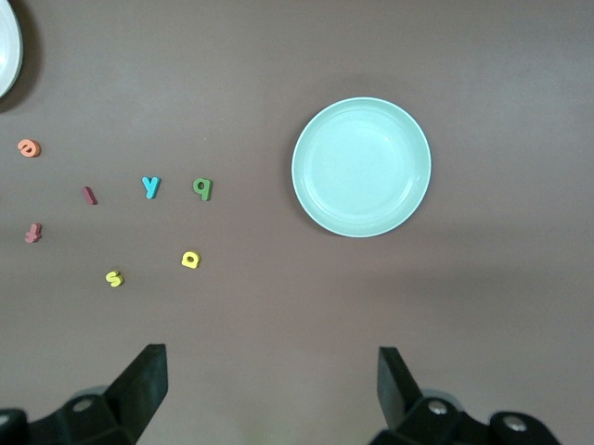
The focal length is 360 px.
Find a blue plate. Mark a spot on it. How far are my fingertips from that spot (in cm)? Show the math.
Where the fingertips would meet: pixel (275, 354), depth ~ 16.4 cm
Blue plate: pixel (362, 157), depth ~ 52.8 cm
Forward = object depth - fingertip depth = 52.8 - 16.4 = 36.4 cm
Right of the fingertips ~ 10.4 cm
Down from the fingertips ~ -15.8 cm
Straight-line distance = sqrt(forward**2 + right**2 + down**2) = sqrt(36.4**2 + 10.4**2 + (-15.8)**2) = 41.0 cm
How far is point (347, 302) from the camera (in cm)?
58.2
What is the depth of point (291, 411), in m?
0.63
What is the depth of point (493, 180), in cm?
53.6
